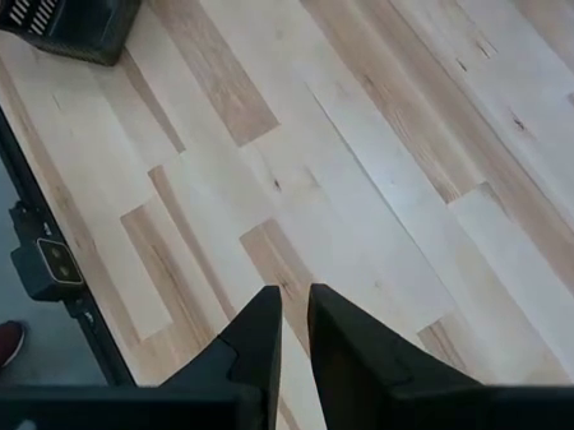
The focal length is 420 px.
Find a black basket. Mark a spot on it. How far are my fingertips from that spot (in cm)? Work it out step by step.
Where the fingertips would meet: at (296, 303), depth ≈ 10.9 cm
Black basket: at (77, 29), depth ≈ 42.8 cm
Forward = object depth − fingertip depth = 42.8 − 10.9 = 31.9 cm
Right of the fingertips ≈ -19.6 cm
Down from the fingertips ≈ -22.9 cm
Straight-line distance = √(forward² + right² + down²) = √(31.9² + (-19.6)² + (-22.9)²) = 43.9 cm
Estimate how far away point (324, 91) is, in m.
0.400
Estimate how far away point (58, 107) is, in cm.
41.6
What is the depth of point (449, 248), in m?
0.364
